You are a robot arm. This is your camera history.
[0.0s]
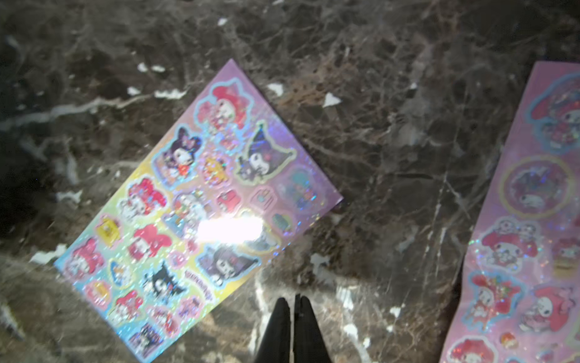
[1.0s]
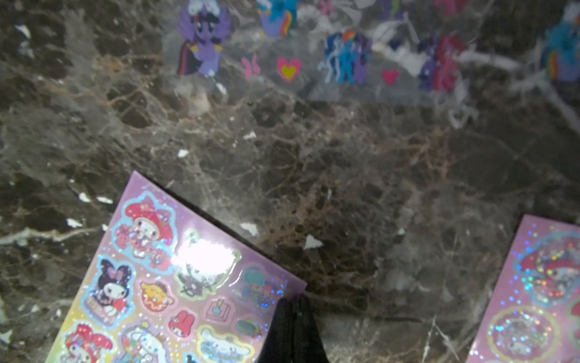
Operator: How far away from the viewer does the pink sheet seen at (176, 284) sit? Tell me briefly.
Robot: 3.8 inches or so.
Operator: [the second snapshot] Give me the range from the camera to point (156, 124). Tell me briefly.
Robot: About 3.4 inches.
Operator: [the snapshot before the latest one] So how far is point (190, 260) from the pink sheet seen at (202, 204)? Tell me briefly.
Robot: My estimate is 1.4 inches.
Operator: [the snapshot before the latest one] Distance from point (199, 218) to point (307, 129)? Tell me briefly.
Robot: I'd say 3.1 inches.
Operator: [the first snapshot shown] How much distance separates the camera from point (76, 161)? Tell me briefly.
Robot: It's roughly 5.0 inches from the lens.
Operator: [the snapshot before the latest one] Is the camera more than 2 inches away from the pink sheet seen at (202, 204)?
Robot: Yes
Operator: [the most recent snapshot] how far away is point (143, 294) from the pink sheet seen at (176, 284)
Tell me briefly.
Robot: Roughly 0.7 inches.
